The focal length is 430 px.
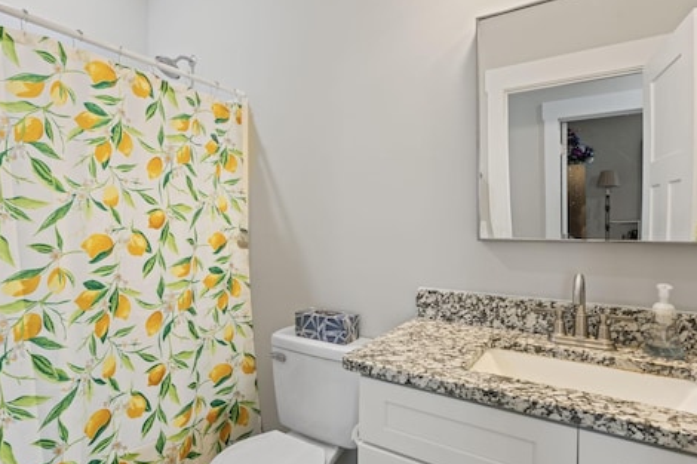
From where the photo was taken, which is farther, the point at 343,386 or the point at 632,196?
the point at 343,386

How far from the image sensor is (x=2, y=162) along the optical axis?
1077 millimetres

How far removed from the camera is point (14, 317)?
110 centimetres

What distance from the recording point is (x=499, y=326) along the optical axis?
1.39 meters

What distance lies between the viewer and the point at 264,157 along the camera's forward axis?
6.22 feet

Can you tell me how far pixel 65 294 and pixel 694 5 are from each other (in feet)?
6.16

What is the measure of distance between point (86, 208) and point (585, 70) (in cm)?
154

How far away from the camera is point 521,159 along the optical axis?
1.39 metres

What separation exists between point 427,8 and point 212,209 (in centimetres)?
110

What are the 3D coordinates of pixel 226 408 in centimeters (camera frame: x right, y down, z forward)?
(-53, 76, 181)

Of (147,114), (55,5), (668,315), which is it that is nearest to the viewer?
(668,315)

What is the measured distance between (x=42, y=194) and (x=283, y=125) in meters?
0.97

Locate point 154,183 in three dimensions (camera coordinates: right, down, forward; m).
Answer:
(-0.71, -0.18, 1.50)

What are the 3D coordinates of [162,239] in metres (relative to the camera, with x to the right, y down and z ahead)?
(-0.69, 0.03, 1.53)

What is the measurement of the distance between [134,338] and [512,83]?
1504 millimetres

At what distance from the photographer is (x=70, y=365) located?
48.8 inches

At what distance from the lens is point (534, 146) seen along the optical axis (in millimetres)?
1380

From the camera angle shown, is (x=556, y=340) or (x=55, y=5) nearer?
(x=556, y=340)

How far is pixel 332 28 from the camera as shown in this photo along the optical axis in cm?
169

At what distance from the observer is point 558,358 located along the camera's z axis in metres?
1.21

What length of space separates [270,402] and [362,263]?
812 mm

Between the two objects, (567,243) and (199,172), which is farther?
(199,172)

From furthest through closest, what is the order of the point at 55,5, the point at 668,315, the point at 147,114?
the point at 55,5, the point at 147,114, the point at 668,315
